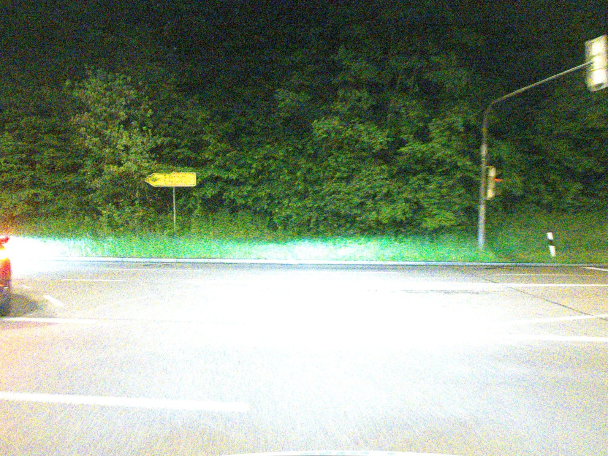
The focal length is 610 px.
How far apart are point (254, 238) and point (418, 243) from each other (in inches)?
245

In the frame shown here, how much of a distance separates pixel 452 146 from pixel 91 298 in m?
14.8

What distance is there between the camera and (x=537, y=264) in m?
22.4

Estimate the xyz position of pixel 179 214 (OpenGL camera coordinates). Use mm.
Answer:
(-5128, 546, -25440)

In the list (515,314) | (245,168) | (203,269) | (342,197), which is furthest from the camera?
(245,168)

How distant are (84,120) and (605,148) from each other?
2203 centimetres

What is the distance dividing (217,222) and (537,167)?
14.0 m

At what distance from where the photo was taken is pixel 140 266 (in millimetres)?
20812

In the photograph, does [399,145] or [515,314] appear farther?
[399,145]

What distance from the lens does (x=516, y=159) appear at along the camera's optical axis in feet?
83.6

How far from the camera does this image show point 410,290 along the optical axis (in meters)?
13.9

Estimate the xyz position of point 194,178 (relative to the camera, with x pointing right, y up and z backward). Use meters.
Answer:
(-4.29, 1.86, -24.08)

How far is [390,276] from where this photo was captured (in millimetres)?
17404

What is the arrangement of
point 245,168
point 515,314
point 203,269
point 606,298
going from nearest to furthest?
point 515,314 < point 606,298 < point 203,269 < point 245,168

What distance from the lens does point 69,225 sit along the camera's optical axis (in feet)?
86.1

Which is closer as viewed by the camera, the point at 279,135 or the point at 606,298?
the point at 606,298

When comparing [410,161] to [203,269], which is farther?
[410,161]

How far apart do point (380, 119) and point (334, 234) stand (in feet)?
17.6

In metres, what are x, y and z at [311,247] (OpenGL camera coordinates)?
(0.27, -0.68, -22.56)

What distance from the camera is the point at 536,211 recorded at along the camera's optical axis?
27.0 metres

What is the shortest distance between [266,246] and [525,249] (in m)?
10.6

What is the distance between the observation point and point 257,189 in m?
25.4

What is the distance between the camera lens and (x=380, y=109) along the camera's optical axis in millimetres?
26776
